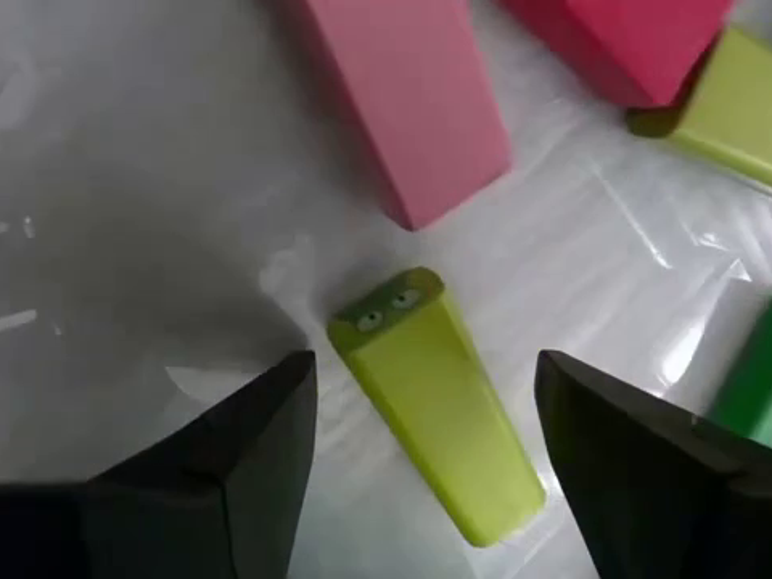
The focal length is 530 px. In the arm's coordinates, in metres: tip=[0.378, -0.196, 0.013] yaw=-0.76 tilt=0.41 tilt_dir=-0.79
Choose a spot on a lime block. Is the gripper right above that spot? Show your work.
Lime block: at (438, 423)
Spot straight below the gripper: (417, 379)
Error right in the image ≈ 0.005 m
Error up in the image ≈ -0.012 m
Image right, in the arm's axes = (cos(yaw), sin(yaw)) = (cos(-0.76), sin(-0.76)) = (0.725, -0.689)
Image up, in the arm's axes = (-sin(yaw), cos(yaw)) = (0.689, 0.725)
Move = error right × image right + error up × image up = 0.005 × (0.725, -0.689) + (-0.012) × (0.689, 0.725) = (-0.005, -0.012) m
Target = tip + move = (0.378, -0.196) + (-0.005, -0.012) = (0.373, -0.208) m
Length of the move = √((-0.005)² + (-0.012)²) = 0.013 m
Lined up (within 0.02 m)? 0.013 < 0.02, so yes
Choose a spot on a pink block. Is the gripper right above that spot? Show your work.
Pink block: at (402, 89)
Spot straight below the gripper: (417, 379)
Error right in the image ≈ -0.007 m
Error up in the image ≈ 0.057 m
Image right, in the arm's axes = (cos(yaw), sin(yaw)) = (cos(-0.76), sin(-0.76)) = (0.725, -0.689)
Image up, in the arm's axes = (-sin(yaw), cos(yaw)) = (0.689, 0.725)
Move = error right × image right + error up × image up = -0.007 × (0.725, -0.689) + 0.057 × (0.689, 0.725) = (0.034, 0.046) m
Target = tip + move = (0.378, -0.196) + (0.034, 0.046) = (0.412, -0.150) m
Length of the move = √(0.034² + 0.046²) = 0.057 m
Lined up (within 0.02 m)? 0.057 ≥ 0.02, so no
